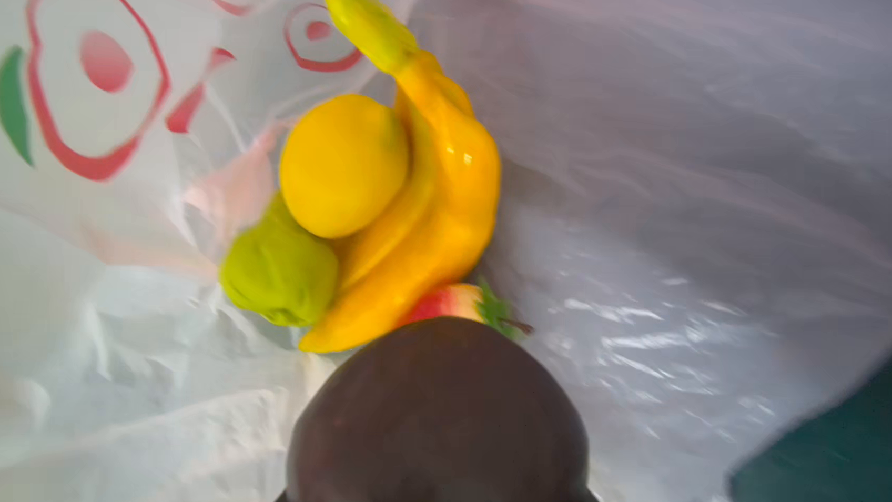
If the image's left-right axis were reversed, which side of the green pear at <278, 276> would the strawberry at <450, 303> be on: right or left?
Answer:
left
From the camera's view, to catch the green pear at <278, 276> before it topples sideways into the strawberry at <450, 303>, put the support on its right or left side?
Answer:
right
